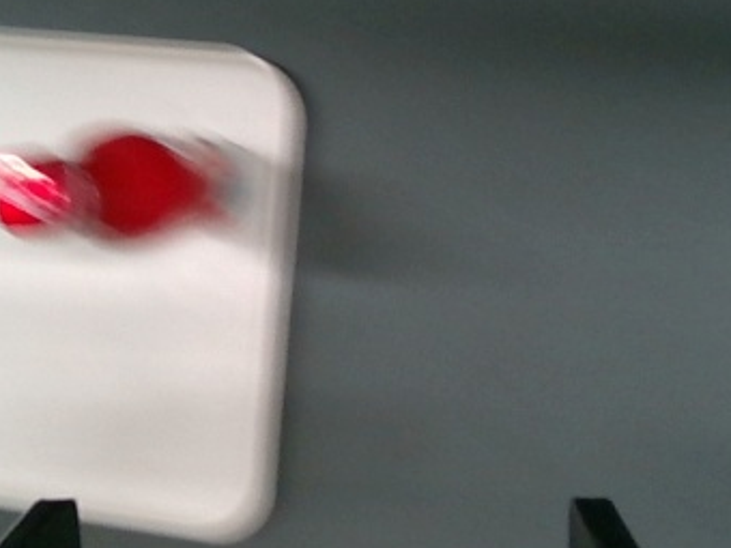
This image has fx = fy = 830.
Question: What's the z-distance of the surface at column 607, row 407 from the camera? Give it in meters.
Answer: 0.412 meters

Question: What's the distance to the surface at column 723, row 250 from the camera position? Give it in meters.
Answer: 0.397 meters

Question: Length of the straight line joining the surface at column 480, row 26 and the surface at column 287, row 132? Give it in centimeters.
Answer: 10.8 centimeters

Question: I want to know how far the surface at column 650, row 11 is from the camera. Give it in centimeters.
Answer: 38.7 centimeters

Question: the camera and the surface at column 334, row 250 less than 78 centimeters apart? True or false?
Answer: true

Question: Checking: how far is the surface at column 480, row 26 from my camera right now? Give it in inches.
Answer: 15.6 inches

